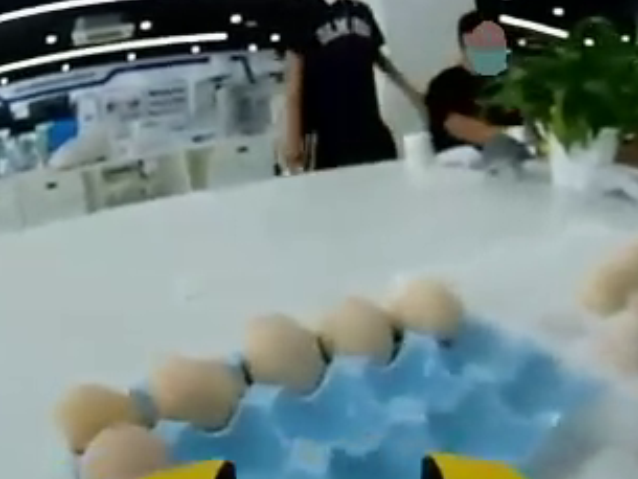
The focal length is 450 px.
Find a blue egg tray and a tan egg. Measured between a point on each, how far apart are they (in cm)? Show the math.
Blue egg tray: pixel (325, 461), depth ≈ 15.4 cm
Tan egg: pixel (283, 356), depth ≈ 21.6 cm
Offset across the image ≈ 3.3 cm
Depth offset = 21.6 - 15.4 = 6.2 cm
Total distance = sqrt(offset across the image^2 + depth offset^2) = sqrt(3.3^2 + 6.2^2) = 7.0 cm
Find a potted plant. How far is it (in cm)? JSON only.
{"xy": [588, 90], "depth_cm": 61.1}
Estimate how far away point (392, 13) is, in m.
3.05
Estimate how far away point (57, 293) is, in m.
0.44
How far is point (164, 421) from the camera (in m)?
0.18
